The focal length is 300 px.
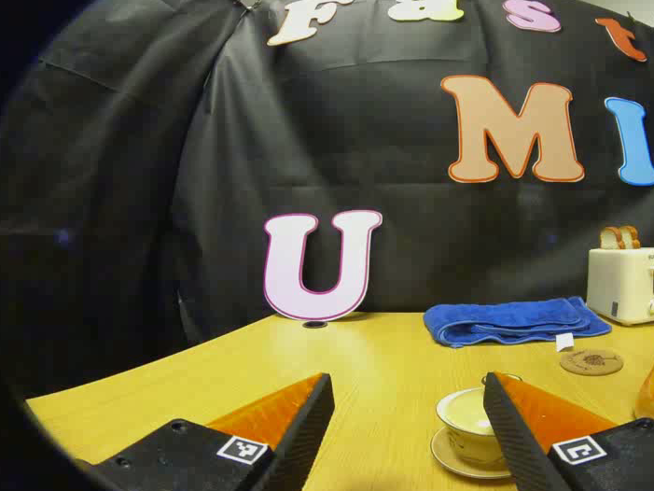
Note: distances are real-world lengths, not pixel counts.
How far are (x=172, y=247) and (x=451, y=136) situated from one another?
728 millimetres

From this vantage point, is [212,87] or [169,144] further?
[212,87]

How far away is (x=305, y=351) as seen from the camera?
434mm

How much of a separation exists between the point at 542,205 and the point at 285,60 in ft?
2.83

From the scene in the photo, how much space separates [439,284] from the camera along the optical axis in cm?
62.6

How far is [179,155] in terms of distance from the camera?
25.86 inches

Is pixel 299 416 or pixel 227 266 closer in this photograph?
pixel 299 416

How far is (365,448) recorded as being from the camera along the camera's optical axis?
181 mm

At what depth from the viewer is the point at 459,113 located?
576mm

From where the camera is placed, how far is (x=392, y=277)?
0.66 metres

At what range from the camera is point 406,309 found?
2.138 feet

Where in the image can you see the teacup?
(464, 418)

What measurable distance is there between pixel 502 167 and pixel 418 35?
1.722 feet

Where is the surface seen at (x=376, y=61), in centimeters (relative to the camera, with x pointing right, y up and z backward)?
(9.4, 57.3, -67.1)

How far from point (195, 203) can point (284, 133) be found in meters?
0.30

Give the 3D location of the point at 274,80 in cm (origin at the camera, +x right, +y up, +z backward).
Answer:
(-19.2, 54.4, -76.2)

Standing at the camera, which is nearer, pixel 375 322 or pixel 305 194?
pixel 375 322

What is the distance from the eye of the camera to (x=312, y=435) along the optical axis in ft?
0.33
